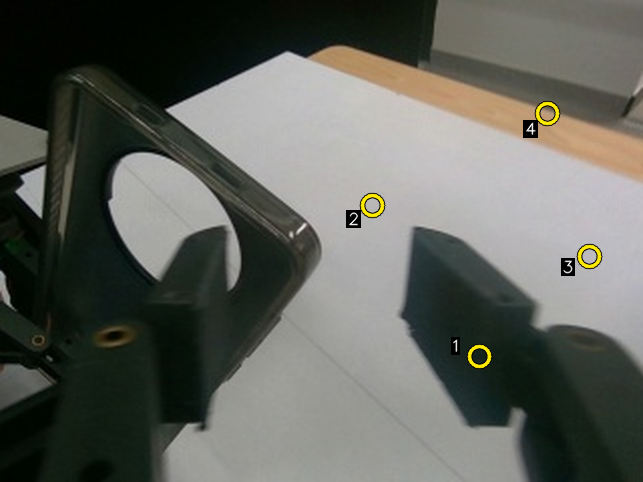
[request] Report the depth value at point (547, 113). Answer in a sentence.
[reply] Point (547, 113) sits about 51.5 cm away.
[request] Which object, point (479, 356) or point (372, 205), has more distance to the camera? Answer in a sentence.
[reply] Point (372, 205) is further.
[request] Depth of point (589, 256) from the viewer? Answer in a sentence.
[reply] The camera is 34.0 cm from point (589, 256).
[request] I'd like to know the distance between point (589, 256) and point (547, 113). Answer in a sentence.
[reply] It's about 24.0 cm.
